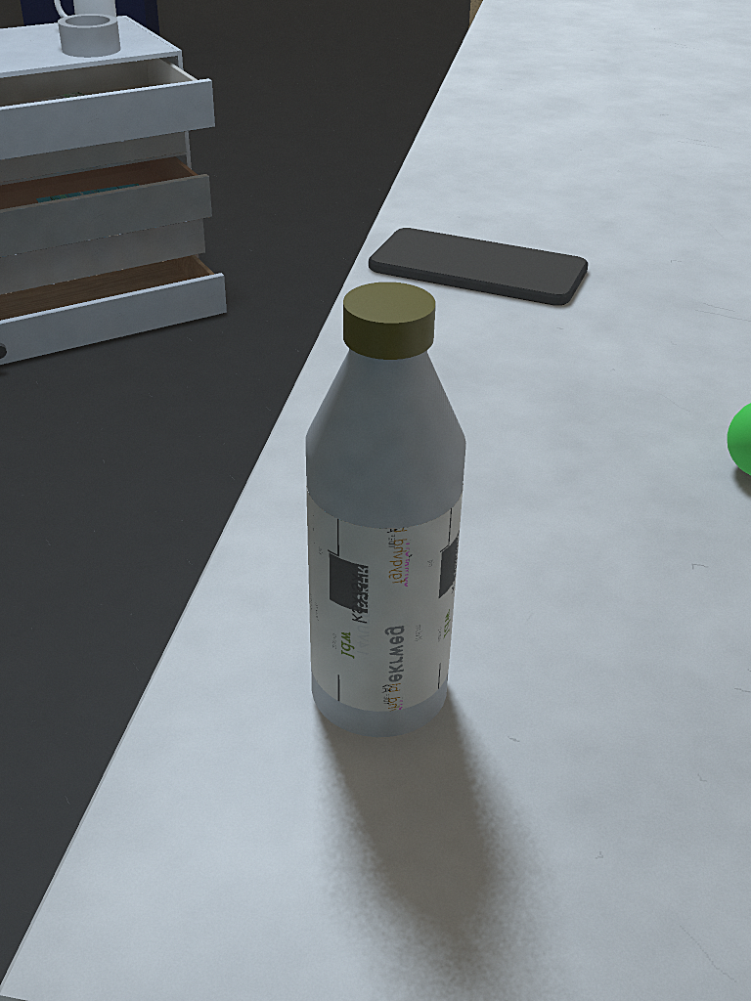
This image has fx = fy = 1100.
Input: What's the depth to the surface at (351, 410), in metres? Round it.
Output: 0.36 meters
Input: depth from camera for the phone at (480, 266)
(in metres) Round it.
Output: 0.78 meters
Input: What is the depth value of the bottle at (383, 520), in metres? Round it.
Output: 0.37 meters
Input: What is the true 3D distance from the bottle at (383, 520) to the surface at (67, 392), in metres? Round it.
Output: 1.58 meters
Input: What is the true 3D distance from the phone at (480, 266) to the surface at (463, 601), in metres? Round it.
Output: 0.35 meters
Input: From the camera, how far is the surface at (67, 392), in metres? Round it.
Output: 1.85 meters
